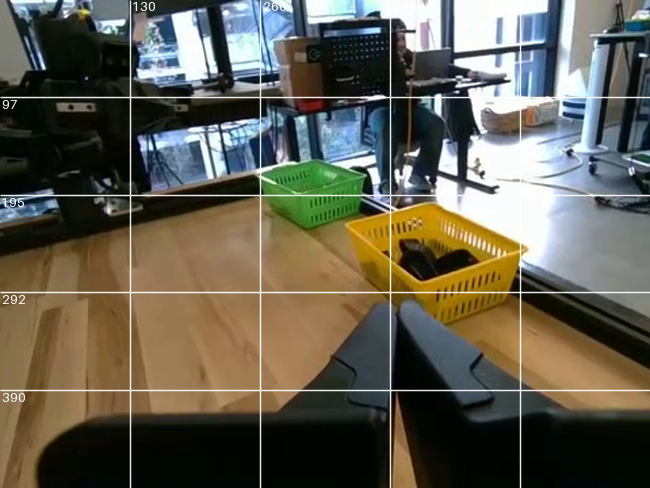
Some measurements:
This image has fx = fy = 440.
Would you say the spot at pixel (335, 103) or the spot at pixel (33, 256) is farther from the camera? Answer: The spot at pixel (335, 103), by depth.
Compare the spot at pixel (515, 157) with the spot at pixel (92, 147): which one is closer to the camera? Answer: The spot at pixel (92, 147) is the nearer one.
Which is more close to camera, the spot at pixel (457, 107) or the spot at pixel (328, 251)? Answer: The spot at pixel (328, 251) is closer.
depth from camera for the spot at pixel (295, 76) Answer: The spot at pixel (295, 76) sits about 2.36 m away.
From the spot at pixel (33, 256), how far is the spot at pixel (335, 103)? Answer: 2.05 m
